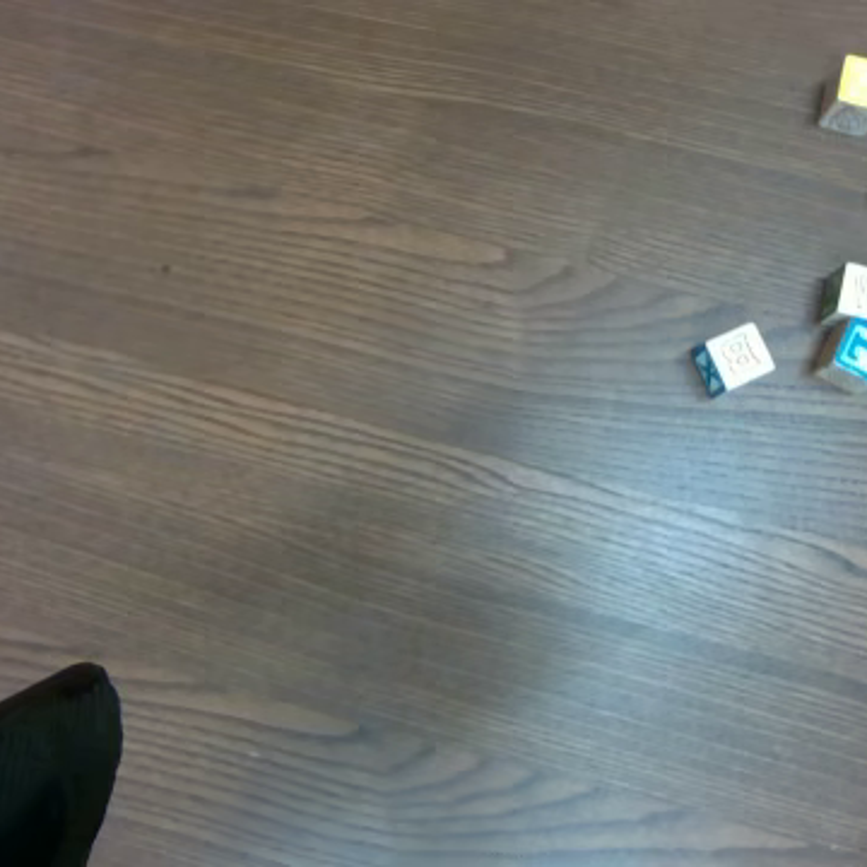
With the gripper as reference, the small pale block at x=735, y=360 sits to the right.
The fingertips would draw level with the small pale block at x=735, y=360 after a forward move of 0.33 metres.
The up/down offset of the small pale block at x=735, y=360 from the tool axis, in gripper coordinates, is 0.08 metres down.
